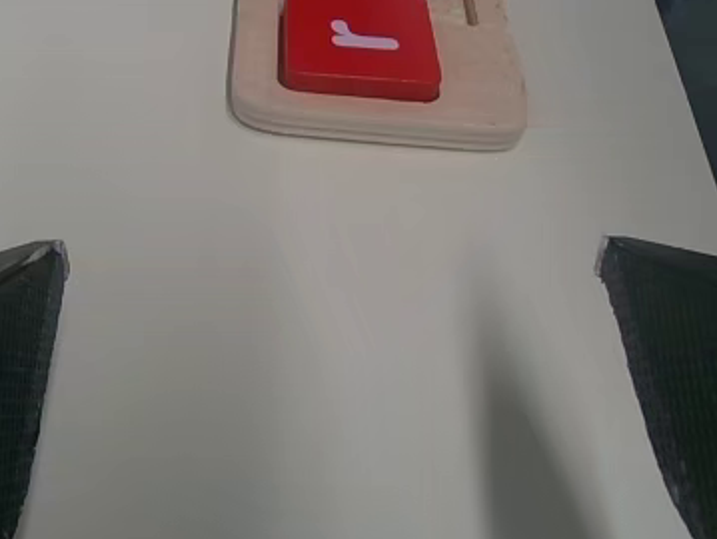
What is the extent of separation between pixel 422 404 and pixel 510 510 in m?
0.02

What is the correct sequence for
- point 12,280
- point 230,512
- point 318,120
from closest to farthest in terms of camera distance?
point 12,280
point 230,512
point 318,120

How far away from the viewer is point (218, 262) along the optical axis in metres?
0.16

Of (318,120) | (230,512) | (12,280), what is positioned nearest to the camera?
(12,280)

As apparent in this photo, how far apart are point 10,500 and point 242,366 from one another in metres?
0.07

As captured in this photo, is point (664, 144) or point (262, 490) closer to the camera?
point (262, 490)

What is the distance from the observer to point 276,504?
5.27 inches

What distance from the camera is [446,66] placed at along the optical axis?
0.19 m

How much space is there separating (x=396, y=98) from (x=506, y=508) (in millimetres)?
90

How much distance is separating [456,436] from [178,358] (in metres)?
0.05

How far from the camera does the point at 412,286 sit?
161 mm

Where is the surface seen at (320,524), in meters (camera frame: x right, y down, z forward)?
(-0.007, 0.042, 0.133)

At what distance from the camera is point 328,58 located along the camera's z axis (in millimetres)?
175

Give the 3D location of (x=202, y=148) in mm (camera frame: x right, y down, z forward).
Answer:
(-35, -27, 173)

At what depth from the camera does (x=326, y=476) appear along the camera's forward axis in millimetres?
138

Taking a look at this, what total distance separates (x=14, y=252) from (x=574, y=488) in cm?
10.0

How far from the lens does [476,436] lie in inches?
5.72

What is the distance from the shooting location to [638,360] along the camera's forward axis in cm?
10.3

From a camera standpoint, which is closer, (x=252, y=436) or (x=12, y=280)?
(x=12, y=280)

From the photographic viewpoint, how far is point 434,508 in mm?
137

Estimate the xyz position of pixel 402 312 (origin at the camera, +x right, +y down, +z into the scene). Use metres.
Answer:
(0.008, 0.008, 0.158)

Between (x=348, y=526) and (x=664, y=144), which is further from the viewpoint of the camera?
(x=664, y=144)

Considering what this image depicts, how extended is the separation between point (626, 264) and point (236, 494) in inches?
2.85
